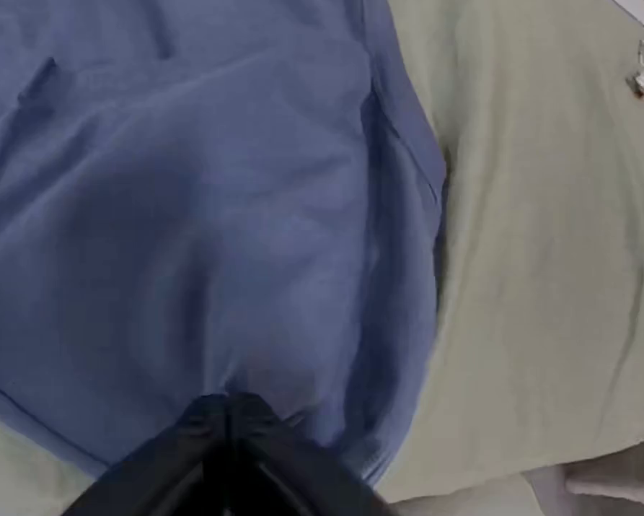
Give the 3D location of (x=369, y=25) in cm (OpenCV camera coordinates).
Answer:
(3.2, -12.5, 20.2)

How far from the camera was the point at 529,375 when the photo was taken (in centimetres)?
15.0

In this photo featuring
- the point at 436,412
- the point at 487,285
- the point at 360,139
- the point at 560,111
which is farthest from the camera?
the point at 560,111

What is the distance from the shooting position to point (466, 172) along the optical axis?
7.05 inches

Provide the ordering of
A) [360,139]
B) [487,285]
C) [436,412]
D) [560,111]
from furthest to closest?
[560,111], [360,139], [487,285], [436,412]

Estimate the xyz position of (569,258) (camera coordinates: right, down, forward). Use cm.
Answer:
(11.6, 0.2, 17.2)

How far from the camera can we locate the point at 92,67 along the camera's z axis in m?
0.168

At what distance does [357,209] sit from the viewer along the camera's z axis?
0.577 feet

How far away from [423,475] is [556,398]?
0.209ft

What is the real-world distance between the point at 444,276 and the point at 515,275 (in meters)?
0.035

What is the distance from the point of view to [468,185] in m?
0.176

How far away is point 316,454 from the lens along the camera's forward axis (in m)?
0.080

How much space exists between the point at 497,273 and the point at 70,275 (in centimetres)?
17.6

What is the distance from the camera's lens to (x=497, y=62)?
0.215 metres

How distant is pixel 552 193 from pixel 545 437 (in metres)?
0.110

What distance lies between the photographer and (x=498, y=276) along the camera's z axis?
0.533 ft

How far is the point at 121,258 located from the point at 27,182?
6.0cm

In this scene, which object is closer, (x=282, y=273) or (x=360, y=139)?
(x=282, y=273)

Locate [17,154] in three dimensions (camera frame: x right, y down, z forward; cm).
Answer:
(-14.0, -4.8, 15.0)

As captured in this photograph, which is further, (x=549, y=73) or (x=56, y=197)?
(x=549, y=73)

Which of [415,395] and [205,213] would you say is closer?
[415,395]

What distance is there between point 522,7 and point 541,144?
0.460ft

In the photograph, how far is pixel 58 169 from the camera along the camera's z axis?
153 millimetres
